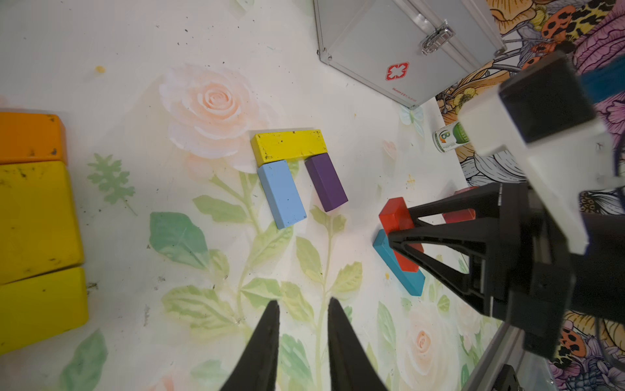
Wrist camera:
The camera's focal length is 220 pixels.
Is it a move to the right to line the TCP up with the yellow block seen at (48, 294)?
(a) Yes (b) No
Answer: (b) No
Is it a move to the right to line the TCP up with the red block seen at (395, 220)?
(a) Yes (b) No
Answer: (a) Yes
Is it a move to the right to line the TCP up with the light blue block seen at (274, 174)?
(a) No (b) Yes
Answer: (a) No
What's the approach distance from the fingertips to the light blue block seen at (274, 174)?
(a) 54 cm (b) 14 cm (c) 34 cm (d) 22 cm
Answer: (b) 14 cm
Determine if the end effector, advanced 20 cm along its pointing direction, would still be short of the red block seen at (395, 220).
(a) Yes (b) No
Answer: (b) No
Along the gripper's pointing direction, how far is the fingertip plane from the yellow block seen at (48, 294)?
(a) 4 cm (b) 3 cm (c) 2 cm
Answer: (c) 2 cm
